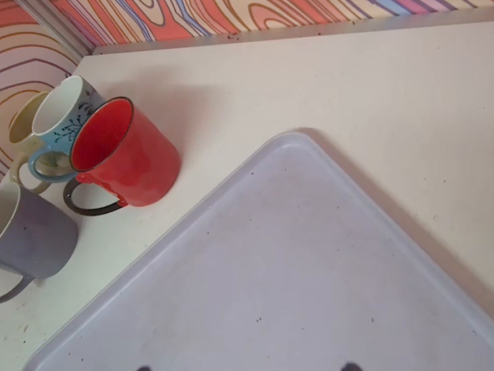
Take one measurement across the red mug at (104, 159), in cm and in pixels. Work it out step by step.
Real size ≈ 10.8 cm
Endpoints: (79, 133), (148, 204)
Size in pixels = √((148 − 79)² + (204 − 133)²) = 99 px
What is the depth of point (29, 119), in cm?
53.1
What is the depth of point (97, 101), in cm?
43.8
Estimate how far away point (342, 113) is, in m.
0.352
